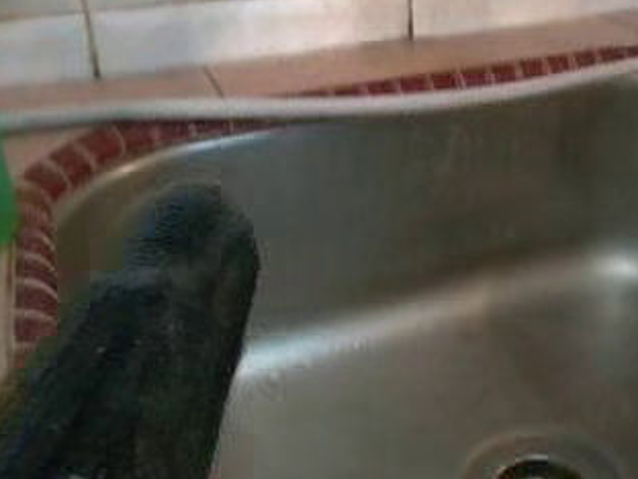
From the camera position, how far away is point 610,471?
407 millimetres

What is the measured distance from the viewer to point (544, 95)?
1.482 ft

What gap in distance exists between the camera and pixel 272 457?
425 mm

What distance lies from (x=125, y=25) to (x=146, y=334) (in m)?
0.409

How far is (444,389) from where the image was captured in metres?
0.458

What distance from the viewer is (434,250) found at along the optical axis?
0.482m

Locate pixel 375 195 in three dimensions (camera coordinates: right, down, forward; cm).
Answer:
(3.1, -2.5, 44.9)

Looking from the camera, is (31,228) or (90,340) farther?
(31,228)

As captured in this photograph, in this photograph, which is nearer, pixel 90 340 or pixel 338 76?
pixel 90 340

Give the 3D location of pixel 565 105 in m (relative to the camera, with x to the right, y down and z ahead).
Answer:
(0.141, -0.077, 0.460)

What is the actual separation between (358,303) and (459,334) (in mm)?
64

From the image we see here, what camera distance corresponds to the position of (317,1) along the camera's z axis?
1.578 feet

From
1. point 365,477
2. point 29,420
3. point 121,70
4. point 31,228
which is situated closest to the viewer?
point 29,420

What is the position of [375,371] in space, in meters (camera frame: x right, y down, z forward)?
(0.032, 0.074, 0.471)

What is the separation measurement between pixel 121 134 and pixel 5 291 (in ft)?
0.427

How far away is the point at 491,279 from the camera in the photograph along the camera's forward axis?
0.503m

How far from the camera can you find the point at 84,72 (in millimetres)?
457

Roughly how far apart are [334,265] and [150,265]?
1.247ft

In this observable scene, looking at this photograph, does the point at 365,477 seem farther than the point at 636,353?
No

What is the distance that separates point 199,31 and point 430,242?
0.578ft

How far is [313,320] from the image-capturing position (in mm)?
473

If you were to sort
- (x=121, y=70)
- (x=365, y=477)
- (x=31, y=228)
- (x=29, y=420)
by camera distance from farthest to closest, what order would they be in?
(x=121, y=70), (x=365, y=477), (x=31, y=228), (x=29, y=420)

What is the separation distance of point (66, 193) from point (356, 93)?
0.513 ft
